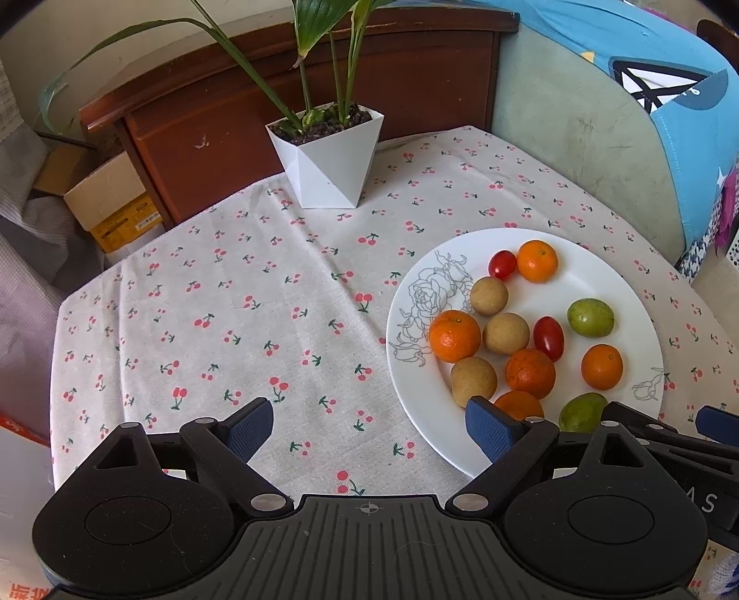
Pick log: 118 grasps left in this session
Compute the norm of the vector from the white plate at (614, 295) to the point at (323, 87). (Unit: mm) Estimated: 332 mm.
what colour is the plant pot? The plant pot is white.
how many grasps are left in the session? 118 grasps
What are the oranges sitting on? The oranges are sitting on a round plate with a floral line drawing.
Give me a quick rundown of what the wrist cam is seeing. A black gripper is over a table covered with a cherry-print cloth, with a plate of mixed round fruit or similar items on the right. A plant in a faceted pot stands at the back edge, in front of dark wooden furniture. There is a cardboard box on the left and bright blue fabric at the upper right.
